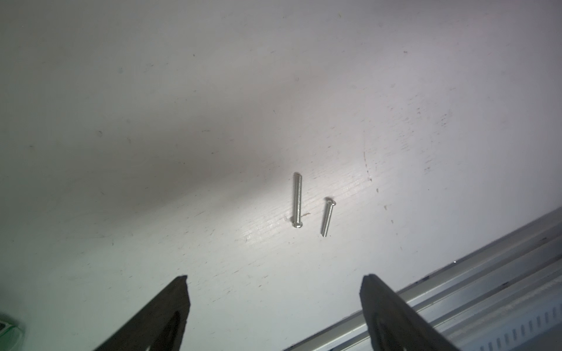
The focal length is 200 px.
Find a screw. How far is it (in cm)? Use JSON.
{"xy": [330, 202], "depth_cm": 17.4}
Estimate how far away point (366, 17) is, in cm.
15.3
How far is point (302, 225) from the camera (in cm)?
17.7
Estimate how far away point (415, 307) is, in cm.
21.3
